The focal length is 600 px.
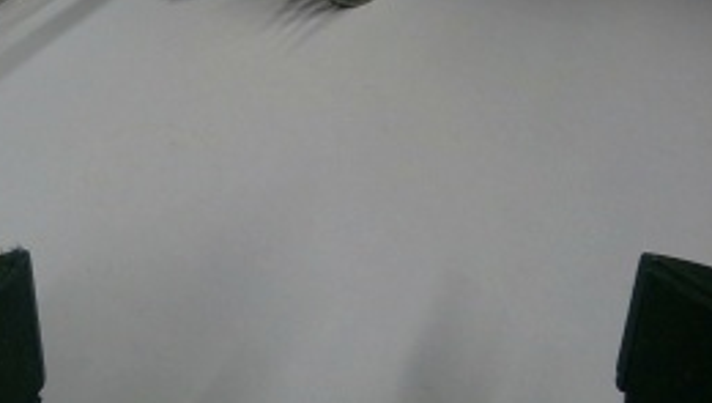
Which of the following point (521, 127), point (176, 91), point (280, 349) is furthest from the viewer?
point (521, 127)

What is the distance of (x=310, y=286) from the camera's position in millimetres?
159

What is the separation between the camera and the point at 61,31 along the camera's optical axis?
0.207 meters

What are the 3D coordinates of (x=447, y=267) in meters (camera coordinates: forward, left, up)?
(0.173, -0.025, -0.019)

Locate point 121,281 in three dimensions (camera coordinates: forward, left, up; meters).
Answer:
(0.148, 0.061, -0.021)

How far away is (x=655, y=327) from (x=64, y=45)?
201 mm

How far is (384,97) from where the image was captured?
21.7 cm

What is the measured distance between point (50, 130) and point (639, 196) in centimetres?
19.1

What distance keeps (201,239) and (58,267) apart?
0.038m

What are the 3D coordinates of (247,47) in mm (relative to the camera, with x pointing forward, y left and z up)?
(220, 41, 57)

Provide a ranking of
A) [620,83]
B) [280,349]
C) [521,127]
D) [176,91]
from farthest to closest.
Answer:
1. [620,83]
2. [521,127]
3. [176,91]
4. [280,349]

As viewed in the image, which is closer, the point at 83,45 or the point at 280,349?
the point at 280,349

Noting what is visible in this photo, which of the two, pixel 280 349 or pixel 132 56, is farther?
pixel 132 56

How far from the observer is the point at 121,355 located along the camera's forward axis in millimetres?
135

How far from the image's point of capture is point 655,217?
203 mm

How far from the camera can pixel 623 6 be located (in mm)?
290

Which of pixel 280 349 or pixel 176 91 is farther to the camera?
pixel 176 91

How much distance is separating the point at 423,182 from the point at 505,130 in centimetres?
4.3

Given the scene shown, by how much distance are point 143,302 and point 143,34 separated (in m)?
0.114

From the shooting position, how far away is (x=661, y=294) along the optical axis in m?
0.078

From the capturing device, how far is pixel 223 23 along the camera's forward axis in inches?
8.95

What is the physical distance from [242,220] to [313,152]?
3.7cm

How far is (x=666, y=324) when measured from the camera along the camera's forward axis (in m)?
0.077
